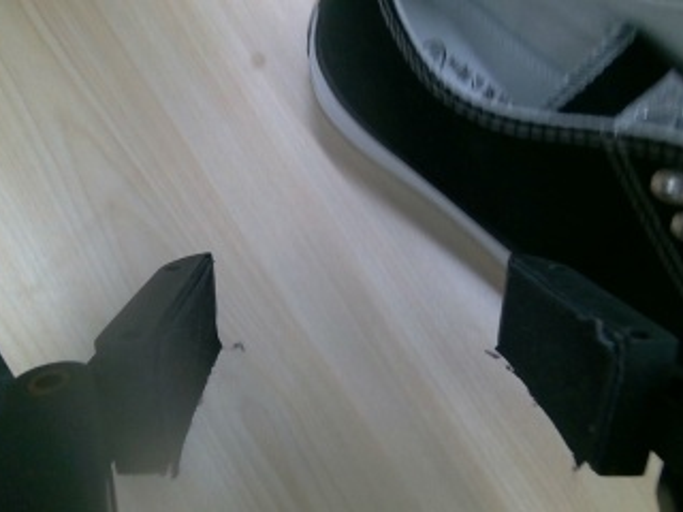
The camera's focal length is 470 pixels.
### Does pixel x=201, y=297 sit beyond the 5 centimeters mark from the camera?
Yes

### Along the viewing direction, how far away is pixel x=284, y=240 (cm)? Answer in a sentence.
The distance between the lens and pixel x=284, y=240 is 18.1 centimeters.

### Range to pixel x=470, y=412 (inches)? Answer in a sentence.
From where the picture was taken, pixel x=470, y=412 is about 7.1 inches away.

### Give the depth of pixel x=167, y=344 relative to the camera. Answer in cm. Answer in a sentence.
In camera coordinates, pixel x=167, y=344 has a depth of 7.1 centimeters.

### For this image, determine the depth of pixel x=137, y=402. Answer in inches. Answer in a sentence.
In camera coordinates, pixel x=137, y=402 has a depth of 2.6 inches.

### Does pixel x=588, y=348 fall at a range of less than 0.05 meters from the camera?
No

